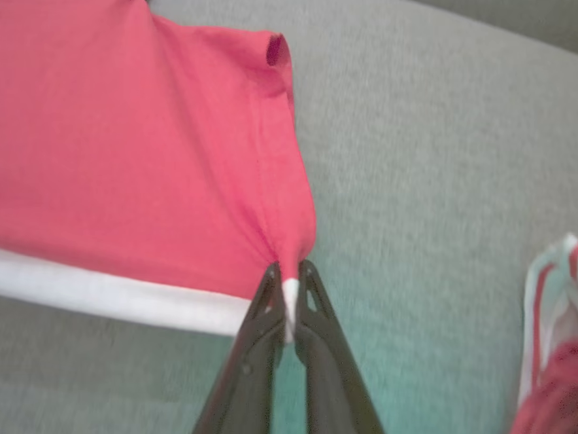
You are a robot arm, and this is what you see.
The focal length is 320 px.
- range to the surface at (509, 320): 14.0 centimeters
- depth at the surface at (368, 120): 17.6 centimeters
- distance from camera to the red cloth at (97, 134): 13.3 centimeters
